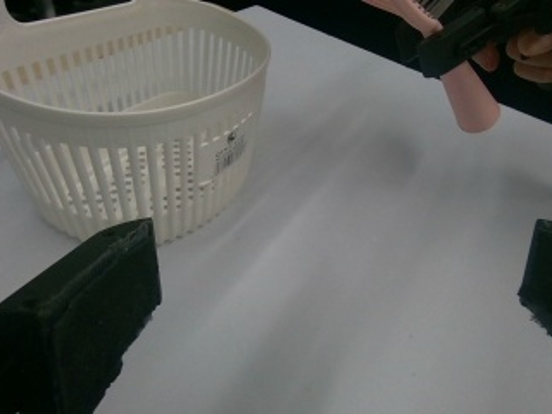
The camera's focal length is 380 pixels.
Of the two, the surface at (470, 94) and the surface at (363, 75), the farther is the surface at (363, 75).
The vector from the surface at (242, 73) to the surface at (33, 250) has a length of 0.178 m.
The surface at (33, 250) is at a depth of 0.230 m.
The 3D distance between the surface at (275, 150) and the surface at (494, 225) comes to 0.200 m.
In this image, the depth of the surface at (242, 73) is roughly 0.279 m.
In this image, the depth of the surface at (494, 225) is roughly 0.305 m.
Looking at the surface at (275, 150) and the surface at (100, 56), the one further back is the surface at (275, 150).
